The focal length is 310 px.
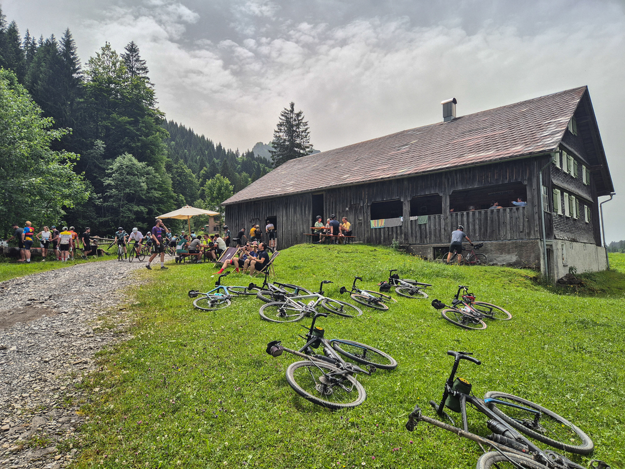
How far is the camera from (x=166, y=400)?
156 inches

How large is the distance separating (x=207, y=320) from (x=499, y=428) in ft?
18.5

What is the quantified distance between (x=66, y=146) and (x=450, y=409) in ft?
153

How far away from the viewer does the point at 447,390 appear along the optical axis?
138 inches

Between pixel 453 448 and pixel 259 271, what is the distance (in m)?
8.60

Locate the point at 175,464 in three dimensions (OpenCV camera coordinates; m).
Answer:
(-1.34, 2.24, 3.04)

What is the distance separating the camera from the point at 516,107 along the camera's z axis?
18250 mm

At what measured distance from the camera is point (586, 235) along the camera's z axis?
1891 cm

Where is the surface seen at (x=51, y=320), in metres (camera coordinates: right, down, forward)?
(-5.55, 1.83, 6.64)

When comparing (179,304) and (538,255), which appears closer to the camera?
(179,304)

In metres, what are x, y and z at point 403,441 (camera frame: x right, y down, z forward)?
(0.96, 2.18, 3.28)

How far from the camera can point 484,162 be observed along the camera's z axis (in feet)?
45.9

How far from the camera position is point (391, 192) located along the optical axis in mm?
17688

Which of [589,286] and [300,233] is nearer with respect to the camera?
[589,286]

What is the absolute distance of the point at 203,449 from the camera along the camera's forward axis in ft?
10.5

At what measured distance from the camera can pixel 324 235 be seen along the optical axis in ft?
60.2

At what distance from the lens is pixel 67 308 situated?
7.41 meters

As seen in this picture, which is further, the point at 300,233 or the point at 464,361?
the point at 300,233

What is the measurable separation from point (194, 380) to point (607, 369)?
6382mm

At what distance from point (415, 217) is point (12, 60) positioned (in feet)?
165

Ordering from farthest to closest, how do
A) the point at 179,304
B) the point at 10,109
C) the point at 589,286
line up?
1. the point at 10,109
2. the point at 589,286
3. the point at 179,304

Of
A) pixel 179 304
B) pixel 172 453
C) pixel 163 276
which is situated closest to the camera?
pixel 172 453

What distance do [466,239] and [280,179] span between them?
15.8 m
